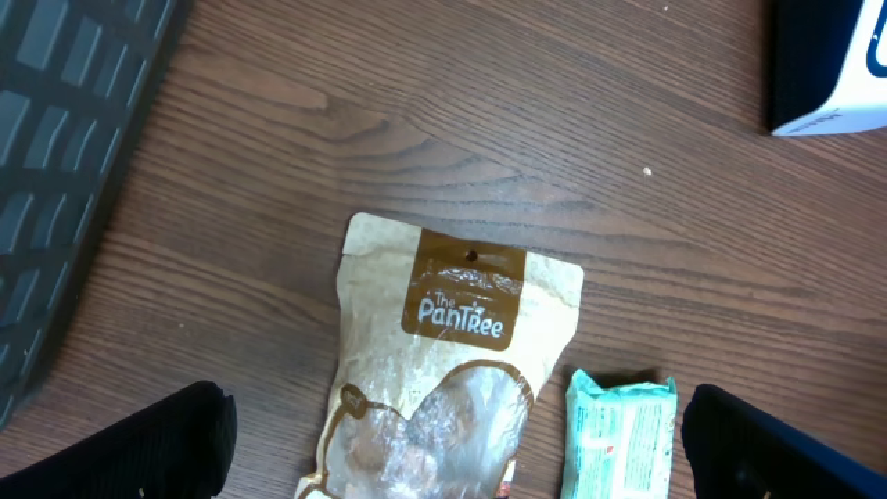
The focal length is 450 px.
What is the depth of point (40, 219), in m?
0.198
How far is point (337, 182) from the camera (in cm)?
28.5
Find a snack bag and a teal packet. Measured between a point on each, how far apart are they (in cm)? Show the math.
Snack bag: pixel (460, 307), depth ≈ 27.0 cm
Teal packet: pixel (620, 417), depth ≈ 28.8 cm
Difference across the image ≈ 12.7 cm
Depth difference = 28.8 - 27.0 = 1.8 cm
Distance = sqrt(difference across the image^2 + depth difference^2) = sqrt(12.7^2 + 1.8^2) = 12.8 cm
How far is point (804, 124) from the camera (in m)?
0.290
